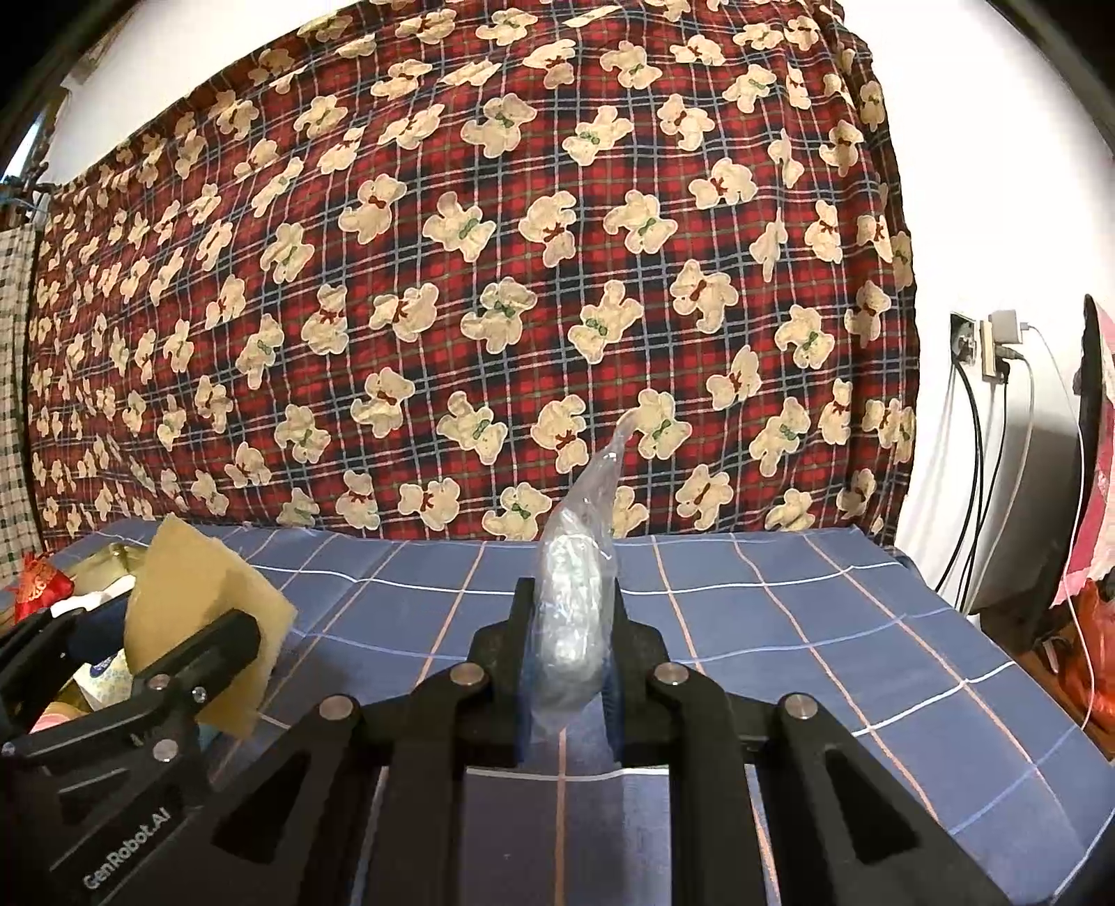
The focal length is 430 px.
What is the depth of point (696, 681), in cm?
7.5
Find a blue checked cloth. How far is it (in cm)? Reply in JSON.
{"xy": [819, 615], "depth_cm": 29.0}
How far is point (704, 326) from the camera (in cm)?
39.4
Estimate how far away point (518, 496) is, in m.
0.455
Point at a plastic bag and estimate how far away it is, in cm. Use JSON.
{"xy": [575, 580], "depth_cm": 9.4}
